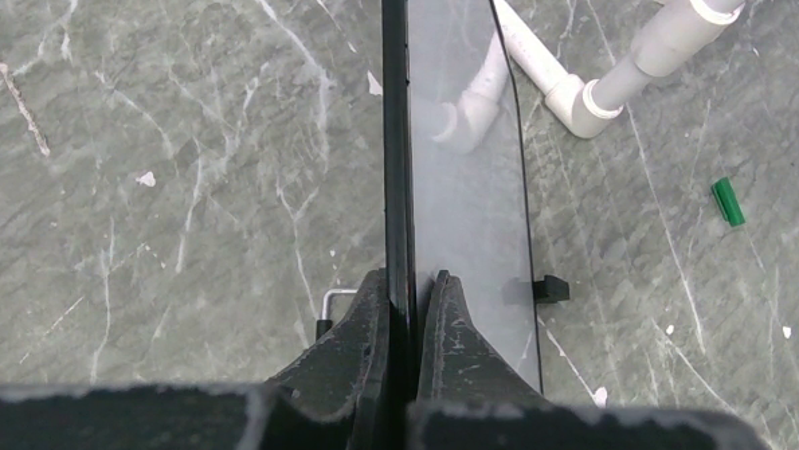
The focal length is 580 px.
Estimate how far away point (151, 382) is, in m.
0.363
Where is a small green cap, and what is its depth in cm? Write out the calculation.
Position in the image: (724, 194)
Edges: (719, 181), (737, 225)
Apparent size = sqrt((737 - 719)^2 + (225 - 181)^2) = 48 px
Real size ≈ 4.0 cm
Depth = focal length * real size / apparent size = 580 * 4.0 / 48 = 48.3 cm
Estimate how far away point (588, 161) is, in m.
0.475
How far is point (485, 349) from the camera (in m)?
0.093
